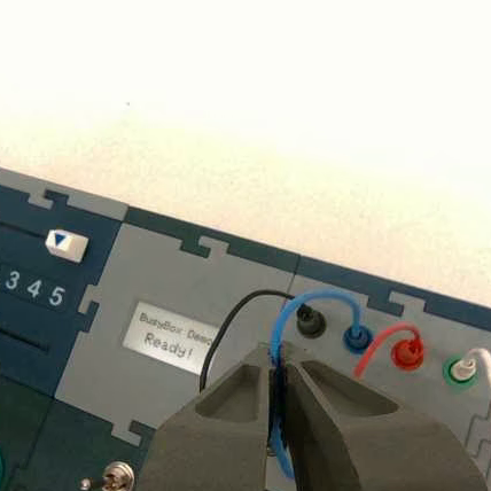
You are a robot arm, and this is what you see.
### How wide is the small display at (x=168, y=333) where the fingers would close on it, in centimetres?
roughly 2.5 centimetres

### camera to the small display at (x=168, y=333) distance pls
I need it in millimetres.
roughly 248 millimetres

